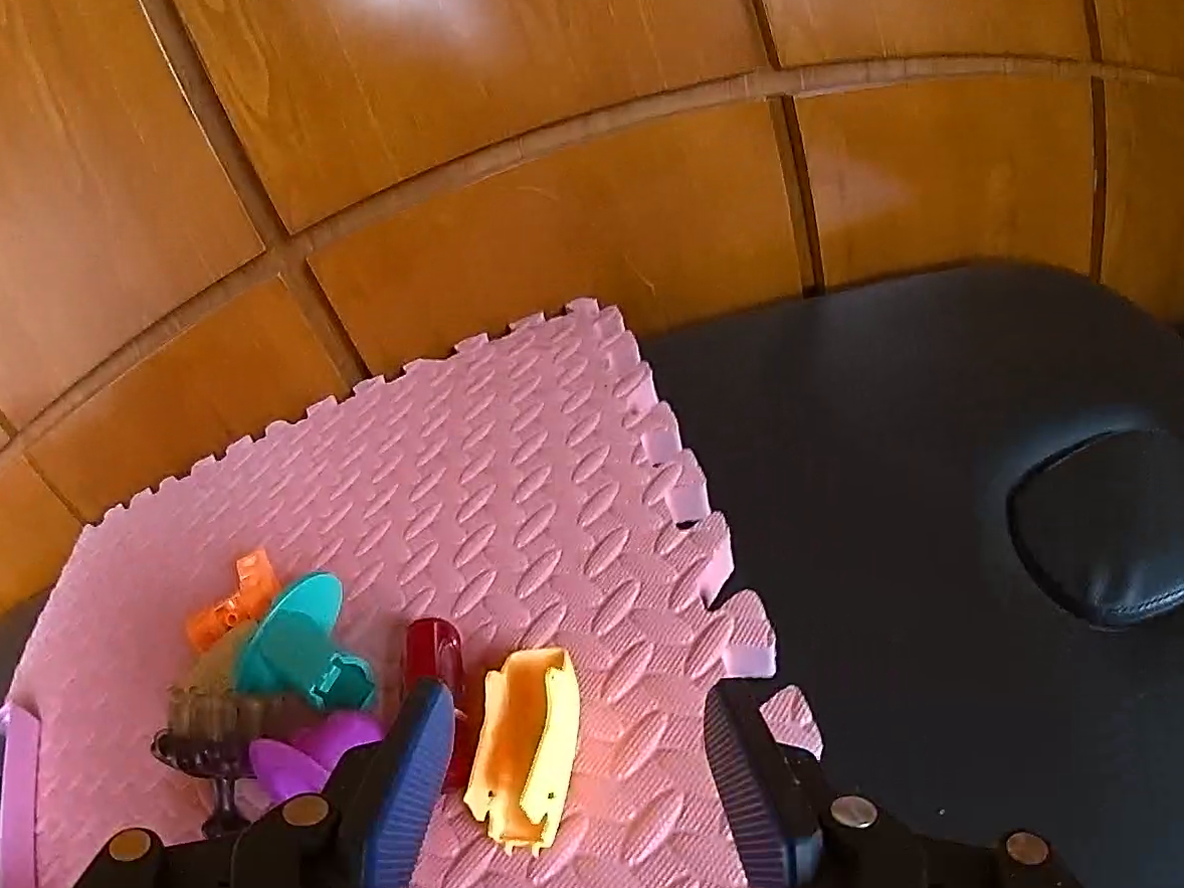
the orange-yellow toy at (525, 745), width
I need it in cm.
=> Probably around 3.4 cm.
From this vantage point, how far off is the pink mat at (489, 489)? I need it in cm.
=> 33.3 cm or so.
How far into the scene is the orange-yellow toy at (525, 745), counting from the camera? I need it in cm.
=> Somewhere near 19.9 cm.
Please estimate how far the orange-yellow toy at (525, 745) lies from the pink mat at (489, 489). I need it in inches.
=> Around 6.6 in, point to point.
